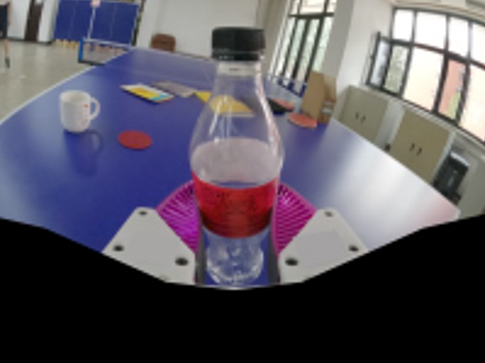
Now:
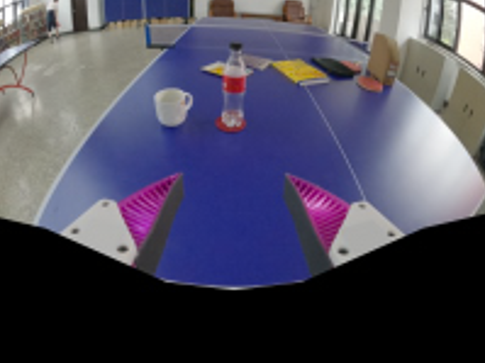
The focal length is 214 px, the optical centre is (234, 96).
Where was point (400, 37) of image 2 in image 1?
[340, 84]
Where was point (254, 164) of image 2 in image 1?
[152, 186]
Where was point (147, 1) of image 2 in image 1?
[95, 25]
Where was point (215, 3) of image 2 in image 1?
[157, 39]
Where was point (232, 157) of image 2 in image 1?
[128, 174]
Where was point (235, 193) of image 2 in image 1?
[122, 215]
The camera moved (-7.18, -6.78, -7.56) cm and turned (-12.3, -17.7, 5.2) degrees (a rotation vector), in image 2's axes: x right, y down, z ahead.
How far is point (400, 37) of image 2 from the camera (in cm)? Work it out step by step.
In image 1: (340, 84)
Lens distortion: too large to triangulate
Depth ≈ 253.8 cm
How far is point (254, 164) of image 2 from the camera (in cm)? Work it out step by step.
In image 1: (152, 186)
Lens distortion: too large to triangulate
Depth ≈ 49.7 cm
